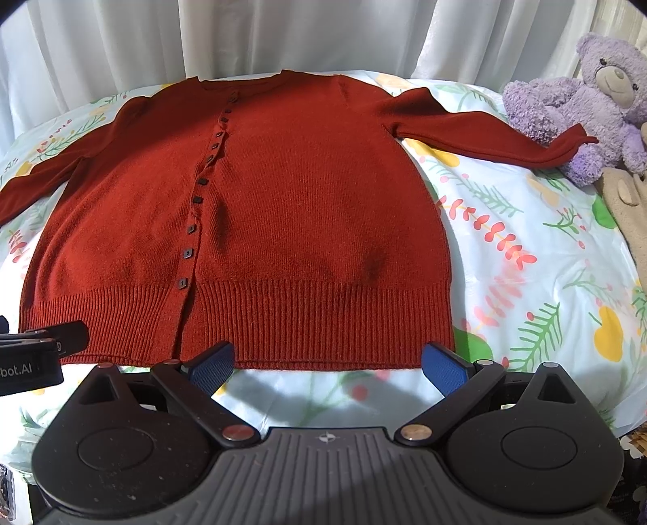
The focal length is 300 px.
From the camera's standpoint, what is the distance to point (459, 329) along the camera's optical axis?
9.10 inches

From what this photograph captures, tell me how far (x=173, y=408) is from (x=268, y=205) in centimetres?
24.4

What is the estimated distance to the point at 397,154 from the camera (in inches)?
12.82

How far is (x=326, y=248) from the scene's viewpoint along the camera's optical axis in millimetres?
260

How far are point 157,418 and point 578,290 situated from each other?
1.181ft

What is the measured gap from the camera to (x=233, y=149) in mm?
337

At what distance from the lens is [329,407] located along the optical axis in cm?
19.8

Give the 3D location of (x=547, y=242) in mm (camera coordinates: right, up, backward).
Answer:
(242, 35, -271)

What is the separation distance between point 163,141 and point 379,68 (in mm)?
454

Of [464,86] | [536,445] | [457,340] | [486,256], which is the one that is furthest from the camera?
[464,86]

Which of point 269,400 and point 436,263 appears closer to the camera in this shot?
point 269,400

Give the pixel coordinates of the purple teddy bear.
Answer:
(586, 93)

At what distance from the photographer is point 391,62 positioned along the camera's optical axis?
1.672 feet

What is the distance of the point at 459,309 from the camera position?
0.786 feet

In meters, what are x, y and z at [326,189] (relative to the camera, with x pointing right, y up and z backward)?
(-0.004, 0.087, -0.301)

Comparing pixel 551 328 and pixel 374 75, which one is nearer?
pixel 551 328

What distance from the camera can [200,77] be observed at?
0.475m

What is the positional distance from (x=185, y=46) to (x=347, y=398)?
630 mm
